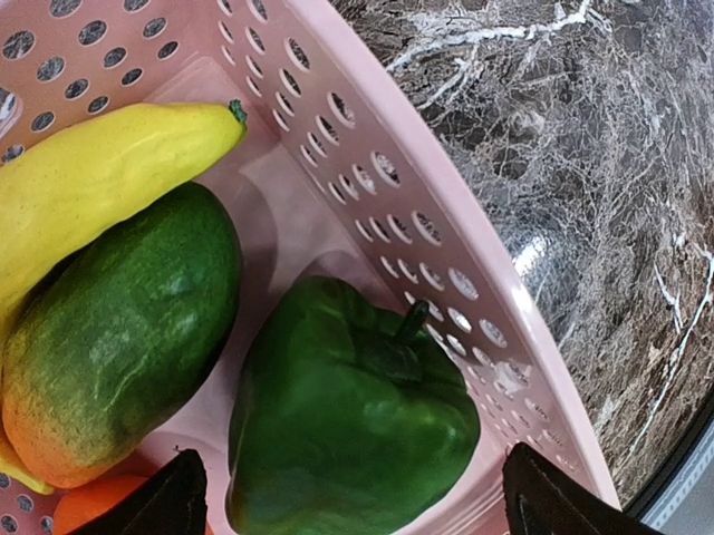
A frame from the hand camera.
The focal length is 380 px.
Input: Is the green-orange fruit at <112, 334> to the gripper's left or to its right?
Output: Left, that's it.
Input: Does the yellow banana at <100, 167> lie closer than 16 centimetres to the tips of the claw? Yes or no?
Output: Yes
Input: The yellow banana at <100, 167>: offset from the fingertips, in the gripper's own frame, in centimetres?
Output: The fingertips will meet the yellow banana at <100, 167> after a gripper-frame move of 5.7 centimetres to the left, 7.9 centimetres up and 1.1 centimetres forward.
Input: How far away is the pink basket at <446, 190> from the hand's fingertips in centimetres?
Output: 7.5 centimetres from the fingertips.
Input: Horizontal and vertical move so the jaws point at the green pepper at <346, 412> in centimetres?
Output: 0.3 centimetres to the left and 2.3 centimetres up in the gripper's own frame.
